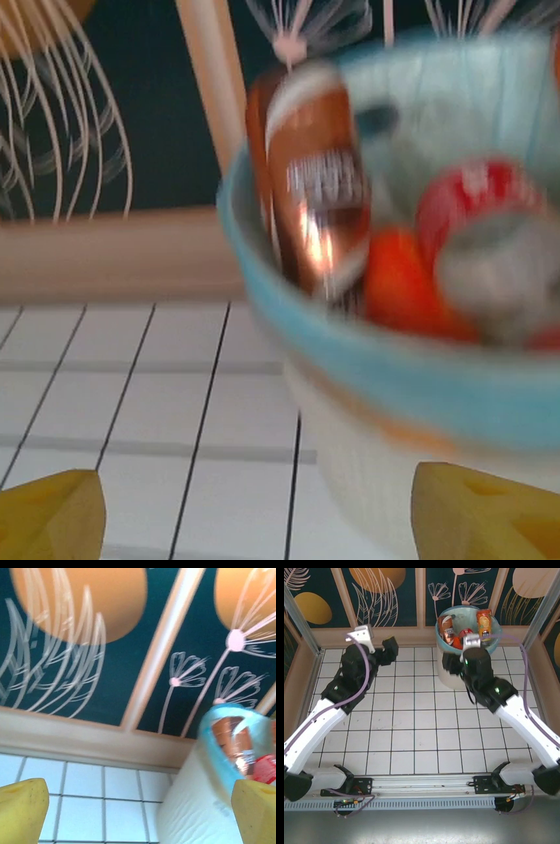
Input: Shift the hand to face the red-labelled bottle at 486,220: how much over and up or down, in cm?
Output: In the wrist camera view, aligning the jaws with the red-labelled bottle at 486,220 takes a move of 10.7 centimeters right and 0.3 centimeters up.
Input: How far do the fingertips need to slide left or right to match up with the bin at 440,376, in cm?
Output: In the left-right direction, the bin at 440,376 is displaced from the claw by 6.7 centimeters right.
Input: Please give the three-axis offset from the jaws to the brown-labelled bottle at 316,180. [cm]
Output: Along the gripper's own axes, the brown-labelled bottle at 316,180 is offset from the fingertips by 3.3 centimeters right, 1.4 centimeters up and 18.3 centimeters forward.
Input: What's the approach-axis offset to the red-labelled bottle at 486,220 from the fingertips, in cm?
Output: Along the gripper's pointing direction, the red-labelled bottle at 486,220 lies ahead of the fingertips by 15.6 centimeters.
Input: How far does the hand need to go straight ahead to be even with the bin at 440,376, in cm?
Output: The remaining forward travel before the fingers are even with the bin at 440,376 is 8.4 centimeters.
